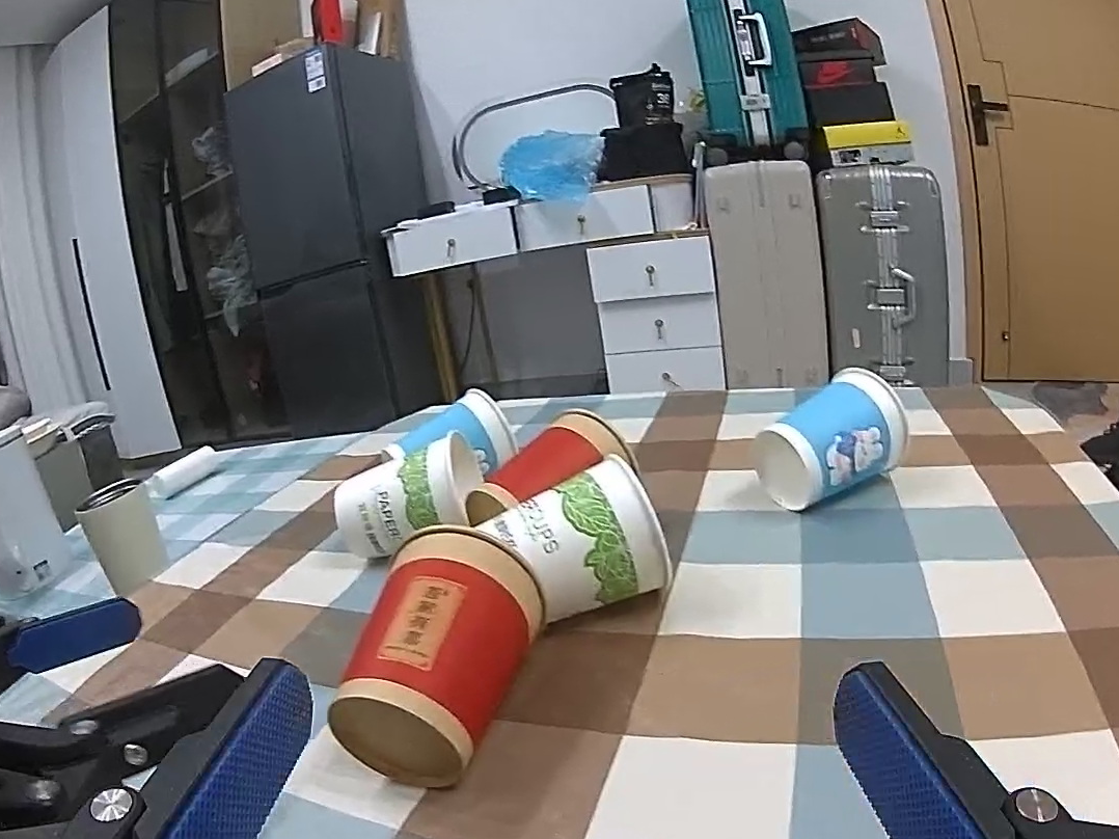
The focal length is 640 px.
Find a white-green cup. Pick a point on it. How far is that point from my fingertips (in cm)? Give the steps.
Where the fingertips would meet: at (576, 667), depth ≈ 12.9 cm
White-green cup: at (592, 542), depth ≈ 29.2 cm
Forward = object depth − fingertip depth = 29.2 − 12.9 = 16.3 cm
Right of the fingertips ≈ 0.9 cm
Down from the fingertips ≈ -1.3 cm
Total distance = √(forward² + right² + down²) = √(16.3² + 0.9² + (-1.3)²) = 16.4 cm
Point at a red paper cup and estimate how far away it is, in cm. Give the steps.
Location: (447, 635)
Edges: (368, 622), (507, 691)
Size in the image = √((507 − 368)² + (691 − 622)²) = 155 px
Physical size ≈ 6.0 cm
Distance = focal length × physical size / size in the image = 640 × 6.0 / 155 = 24.8 cm
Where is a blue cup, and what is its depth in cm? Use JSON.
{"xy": [840, 438], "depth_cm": 36.9}
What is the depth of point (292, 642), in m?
0.340
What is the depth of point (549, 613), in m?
0.300
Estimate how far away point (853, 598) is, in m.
0.297
